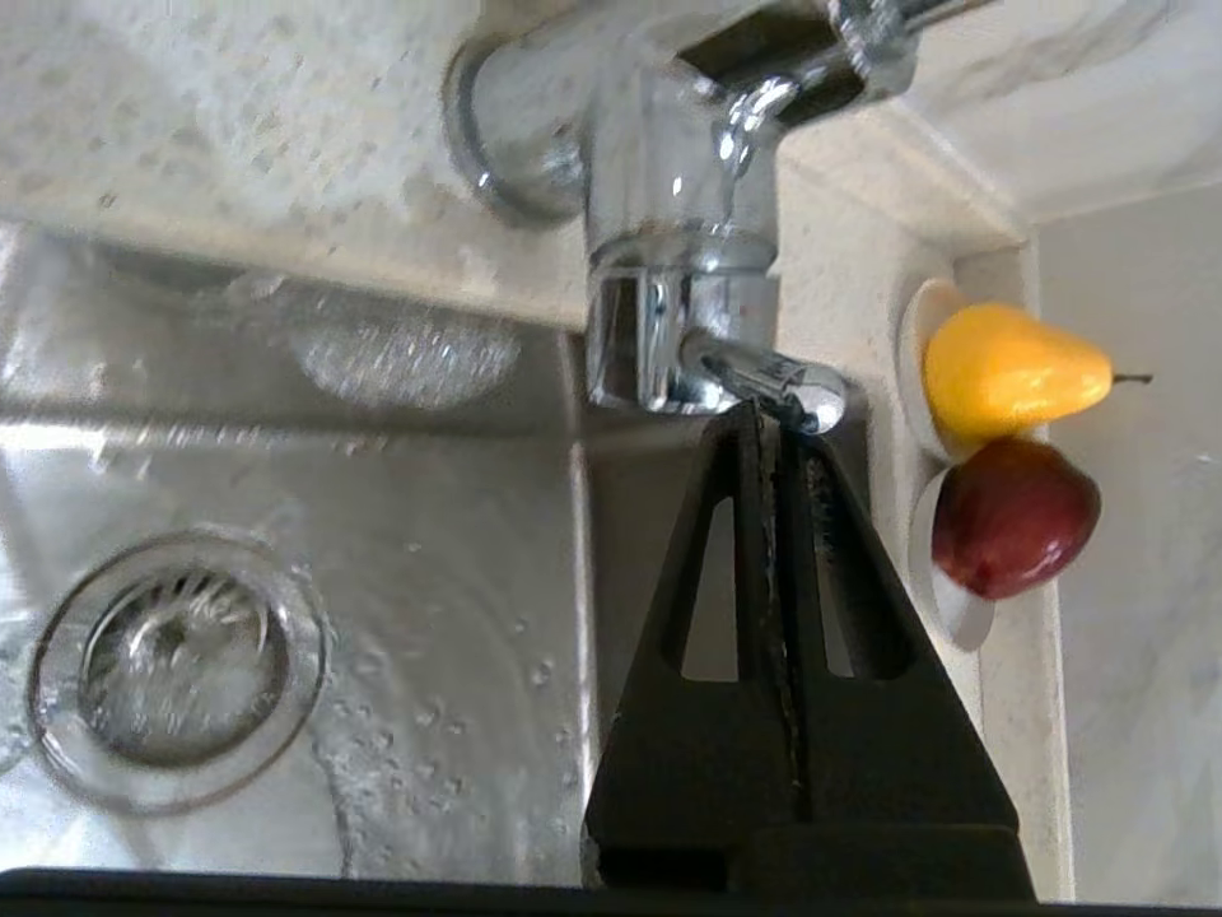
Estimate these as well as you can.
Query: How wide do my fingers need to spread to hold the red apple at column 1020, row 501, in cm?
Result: roughly 7.6 centimetres
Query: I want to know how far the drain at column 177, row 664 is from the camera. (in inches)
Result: Roughly 14.5 inches from the viewpoint.
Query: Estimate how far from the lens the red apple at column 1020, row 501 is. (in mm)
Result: Around 434 millimetres.
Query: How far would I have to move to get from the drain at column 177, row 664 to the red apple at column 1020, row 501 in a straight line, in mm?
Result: I get 414 millimetres.
